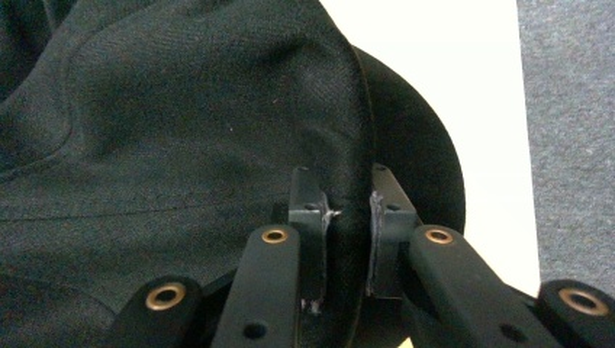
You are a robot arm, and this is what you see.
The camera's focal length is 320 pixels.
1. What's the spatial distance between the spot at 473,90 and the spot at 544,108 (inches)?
about 39 inches
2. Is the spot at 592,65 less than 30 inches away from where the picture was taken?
no
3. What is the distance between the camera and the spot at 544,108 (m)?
about 1.03 metres
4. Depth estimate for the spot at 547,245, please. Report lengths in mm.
about 951 millimetres
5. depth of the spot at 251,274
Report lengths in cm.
about 6 centimetres
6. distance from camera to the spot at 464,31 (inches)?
about 11 inches
